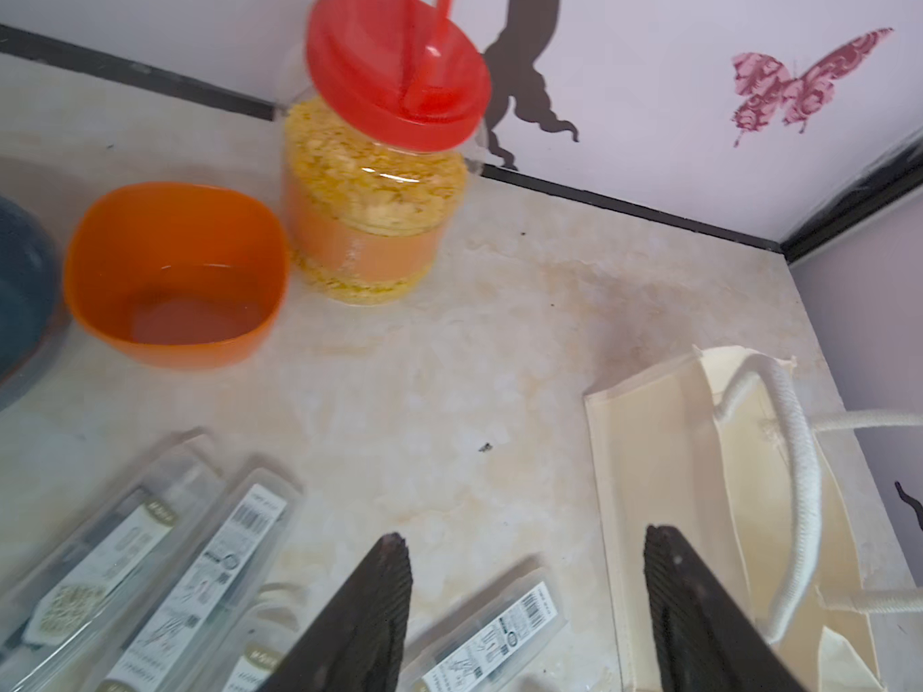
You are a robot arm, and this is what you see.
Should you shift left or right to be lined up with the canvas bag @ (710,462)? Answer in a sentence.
In this image, the canvas bag @ (710,462) sits on the gripper's right.

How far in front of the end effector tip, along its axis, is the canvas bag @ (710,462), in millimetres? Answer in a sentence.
The axial distance from the jaws to the canvas bag @ (710,462) is 174 millimetres.

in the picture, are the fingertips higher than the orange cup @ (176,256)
No.

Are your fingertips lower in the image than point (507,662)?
No.

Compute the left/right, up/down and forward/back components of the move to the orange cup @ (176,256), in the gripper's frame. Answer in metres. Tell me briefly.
Shift 0.253 metres left, 0.033 metres down and 0.249 metres forward.

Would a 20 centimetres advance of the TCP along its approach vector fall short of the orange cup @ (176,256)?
Yes

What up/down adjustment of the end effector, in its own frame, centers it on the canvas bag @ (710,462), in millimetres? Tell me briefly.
It's 148 millimetres down in the gripper's frame.

